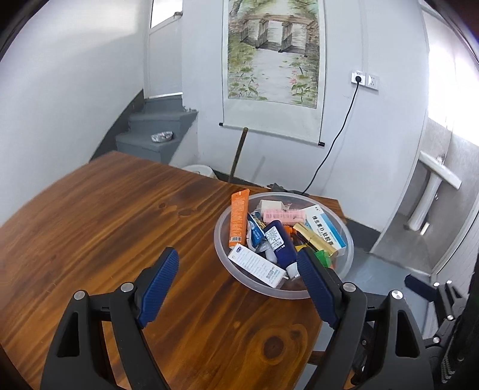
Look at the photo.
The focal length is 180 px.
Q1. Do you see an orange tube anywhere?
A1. Yes.

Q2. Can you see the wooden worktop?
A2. Yes.

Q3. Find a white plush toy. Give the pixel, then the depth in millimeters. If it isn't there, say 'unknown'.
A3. unknown

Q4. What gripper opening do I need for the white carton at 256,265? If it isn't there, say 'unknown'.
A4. 25 mm.

